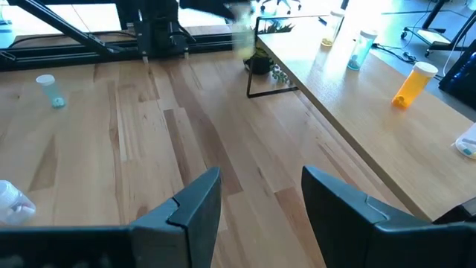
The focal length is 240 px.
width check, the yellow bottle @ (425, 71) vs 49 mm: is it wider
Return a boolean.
False
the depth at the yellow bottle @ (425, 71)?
Looks like 297 mm.
